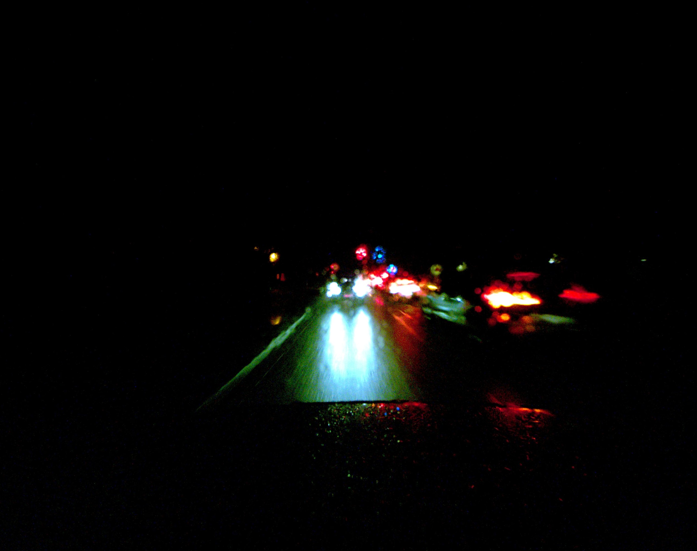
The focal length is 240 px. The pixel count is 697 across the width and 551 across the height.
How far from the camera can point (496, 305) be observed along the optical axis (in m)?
4.54

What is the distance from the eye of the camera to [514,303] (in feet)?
14.2

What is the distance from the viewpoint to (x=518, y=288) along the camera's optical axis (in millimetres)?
4408

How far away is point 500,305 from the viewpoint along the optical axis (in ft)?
14.7

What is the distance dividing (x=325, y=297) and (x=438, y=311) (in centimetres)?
1155

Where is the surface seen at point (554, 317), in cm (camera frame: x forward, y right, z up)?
(415, 348, -66)

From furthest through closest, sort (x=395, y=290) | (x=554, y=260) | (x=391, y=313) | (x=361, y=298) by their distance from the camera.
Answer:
1. (x=554, y=260)
2. (x=361, y=298)
3. (x=395, y=290)
4. (x=391, y=313)

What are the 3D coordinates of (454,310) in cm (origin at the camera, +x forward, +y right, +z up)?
(622, 266, -82)

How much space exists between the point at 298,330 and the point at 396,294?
7.13 meters

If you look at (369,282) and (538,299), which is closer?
(538,299)

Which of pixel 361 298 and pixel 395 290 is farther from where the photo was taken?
pixel 361 298

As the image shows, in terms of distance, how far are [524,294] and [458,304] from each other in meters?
1.68

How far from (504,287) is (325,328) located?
5.21 meters

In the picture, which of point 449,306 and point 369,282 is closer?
point 449,306

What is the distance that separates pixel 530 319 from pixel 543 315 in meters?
0.24

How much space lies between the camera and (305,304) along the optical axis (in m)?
14.4

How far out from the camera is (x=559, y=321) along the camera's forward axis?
421 cm

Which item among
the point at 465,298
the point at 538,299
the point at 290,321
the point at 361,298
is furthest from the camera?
the point at 361,298

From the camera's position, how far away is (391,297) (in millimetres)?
13586

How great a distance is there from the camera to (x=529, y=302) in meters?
4.23

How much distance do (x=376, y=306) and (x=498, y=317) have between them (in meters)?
8.90

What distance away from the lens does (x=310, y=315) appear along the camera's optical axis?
1061 cm

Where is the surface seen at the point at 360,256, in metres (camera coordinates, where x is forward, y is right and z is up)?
(49.51, 2.15, 4.46)
